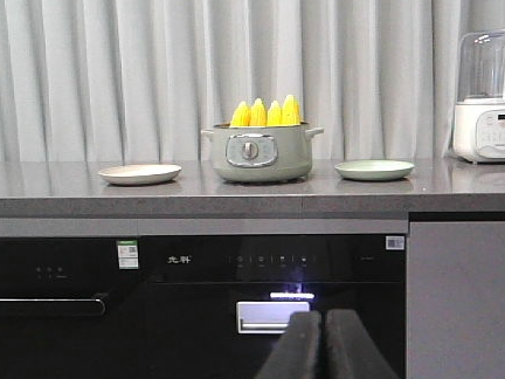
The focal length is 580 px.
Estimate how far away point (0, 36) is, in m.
1.87
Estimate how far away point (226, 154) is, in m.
1.33
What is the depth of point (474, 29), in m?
1.75
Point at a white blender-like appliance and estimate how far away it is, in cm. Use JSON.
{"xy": [492, 109], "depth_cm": 156.9}
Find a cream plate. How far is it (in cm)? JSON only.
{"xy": [131, 174], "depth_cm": 149.4}
